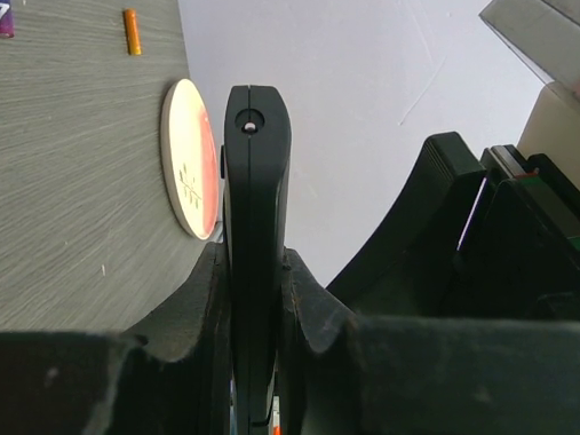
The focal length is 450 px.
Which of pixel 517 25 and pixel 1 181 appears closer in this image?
pixel 517 25

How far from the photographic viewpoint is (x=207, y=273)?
0.378ft

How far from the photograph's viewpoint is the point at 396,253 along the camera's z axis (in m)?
0.154

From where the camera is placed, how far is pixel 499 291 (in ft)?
0.455

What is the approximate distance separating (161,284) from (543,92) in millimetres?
404

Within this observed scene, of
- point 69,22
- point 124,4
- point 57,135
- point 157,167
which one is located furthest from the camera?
point 157,167

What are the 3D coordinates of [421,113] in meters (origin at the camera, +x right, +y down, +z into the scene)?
(0.200, -0.158, 0.689)

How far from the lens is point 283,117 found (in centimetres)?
9.0

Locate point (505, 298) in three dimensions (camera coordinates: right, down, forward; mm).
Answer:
(63, 24, 136)

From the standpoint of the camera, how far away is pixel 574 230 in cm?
11.6

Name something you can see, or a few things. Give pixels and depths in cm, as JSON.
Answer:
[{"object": "remote control", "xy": [257, 189], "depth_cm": 8.6}, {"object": "table", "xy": [36, 212], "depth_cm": 26.6}, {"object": "pink plate", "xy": [190, 159], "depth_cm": 57.6}]

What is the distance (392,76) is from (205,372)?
676 mm

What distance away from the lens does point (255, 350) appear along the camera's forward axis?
0.114 metres

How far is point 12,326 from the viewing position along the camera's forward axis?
0.238 m

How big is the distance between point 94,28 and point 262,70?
342 mm

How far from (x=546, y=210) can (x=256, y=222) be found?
79 millimetres

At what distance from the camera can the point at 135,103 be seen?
431 mm

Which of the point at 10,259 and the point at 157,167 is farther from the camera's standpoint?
the point at 157,167
